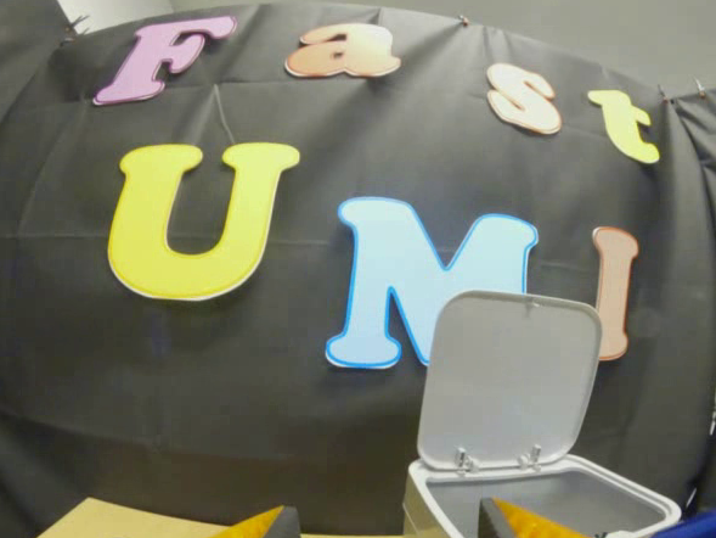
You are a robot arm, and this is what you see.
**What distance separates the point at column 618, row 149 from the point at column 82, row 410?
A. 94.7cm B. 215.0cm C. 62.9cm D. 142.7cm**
D.

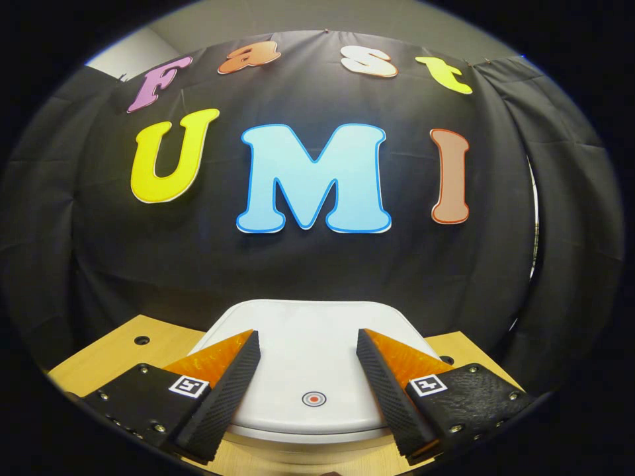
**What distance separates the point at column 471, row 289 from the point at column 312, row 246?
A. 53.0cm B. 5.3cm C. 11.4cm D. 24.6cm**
A.

